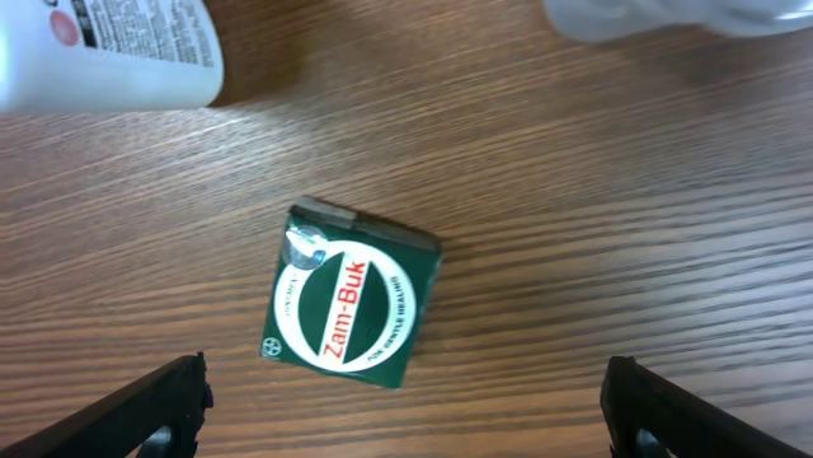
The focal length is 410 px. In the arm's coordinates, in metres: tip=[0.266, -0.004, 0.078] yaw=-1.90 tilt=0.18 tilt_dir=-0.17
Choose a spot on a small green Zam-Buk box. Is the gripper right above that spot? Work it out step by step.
Small green Zam-Buk box: pixel (353, 309)
Where the gripper would land: (409, 272)
Gap right in the picture ≈ -0.021 m
Gap up in the picture ≈ -0.016 m
Picture right, in the arm's axes = (cos(yaw), sin(yaw)) = (cos(-1.90), sin(-1.90)) = (-0.323, -0.946)
Picture up, in the arm's axes = (-sin(yaw), cos(yaw)) = (0.946, -0.323)
Move = gap right · picture right + gap up · picture up = -0.021 · (-0.323, -0.946) + (-0.016) · (0.946, -0.323) = (-0.008, 0.025) m
Target = tip + move = (0.266, -0.004) + (-0.008, 0.025) = (0.258, 0.021) m
Distance to move = √((-0.008)² + 0.025²) = 0.026 m
Lined up (within 0.02 m)? 0.026 ≥ 0.02, so no
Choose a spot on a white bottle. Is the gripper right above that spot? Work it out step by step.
White bottle: pixel (116, 52)
Where the gripper would land: (409, 272)
Gap right in the picture ≈ -0.071 m
Gap up in the picture ≈ 0.072 m
Picture right, in the arm's axes = (cos(yaw), sin(yaw)) = (cos(-1.90), sin(-1.90)) = (-0.323, -0.946)
Picture up, in the arm's axes = (-sin(yaw), cos(yaw)) = (0.946, -0.323)
Move = gap right · picture right + gap up · picture up = -0.071 · (-0.323, -0.946) + 0.072 · (0.946, -0.323) = (0.091, 0.044) m
Target = tip + move = (0.266, -0.004) + (0.091, 0.044) = (0.357, 0.040) m
Distance to move = √(0.091² + 0.044²) = 0.101 m
Lined up (within 0.02 m)? 0.101 ≥ 0.02, so no
